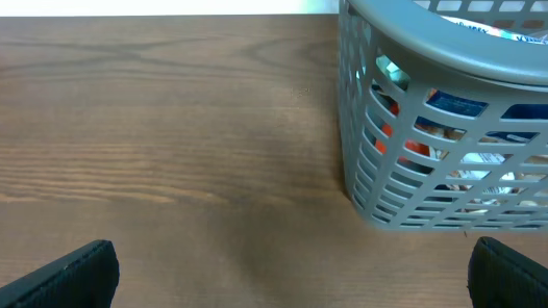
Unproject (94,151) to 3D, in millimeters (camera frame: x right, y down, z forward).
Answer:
(-228, -3, 429)

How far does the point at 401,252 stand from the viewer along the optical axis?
352mm

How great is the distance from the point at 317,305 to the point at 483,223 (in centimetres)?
17.3

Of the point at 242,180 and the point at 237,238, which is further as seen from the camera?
the point at 242,180

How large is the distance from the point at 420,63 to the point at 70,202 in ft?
1.308

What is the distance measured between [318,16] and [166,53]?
10.30 inches

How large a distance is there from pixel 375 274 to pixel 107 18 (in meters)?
0.582

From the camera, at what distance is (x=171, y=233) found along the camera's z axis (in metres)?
0.369

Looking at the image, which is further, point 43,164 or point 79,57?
point 79,57

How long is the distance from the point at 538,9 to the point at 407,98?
1.175 ft

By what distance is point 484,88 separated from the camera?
5.56 inches

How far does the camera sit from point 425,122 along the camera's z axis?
0.192m

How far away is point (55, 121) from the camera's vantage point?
0.457 metres

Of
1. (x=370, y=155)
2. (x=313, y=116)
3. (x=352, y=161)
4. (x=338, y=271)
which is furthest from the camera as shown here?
(x=313, y=116)

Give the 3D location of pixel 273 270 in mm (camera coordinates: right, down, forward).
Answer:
(0, 117, 346)

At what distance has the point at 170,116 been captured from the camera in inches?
18.04

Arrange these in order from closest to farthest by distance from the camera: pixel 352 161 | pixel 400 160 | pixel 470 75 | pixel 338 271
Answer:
1. pixel 470 75
2. pixel 400 160
3. pixel 352 161
4. pixel 338 271

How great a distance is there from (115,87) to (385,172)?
1.353 ft

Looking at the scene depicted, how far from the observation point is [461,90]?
5.75 inches

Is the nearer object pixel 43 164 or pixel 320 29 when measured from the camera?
pixel 43 164

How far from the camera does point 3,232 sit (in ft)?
1.223

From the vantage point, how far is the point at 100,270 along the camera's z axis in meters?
0.091

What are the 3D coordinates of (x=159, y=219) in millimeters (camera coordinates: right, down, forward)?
(-126, 72, 378)
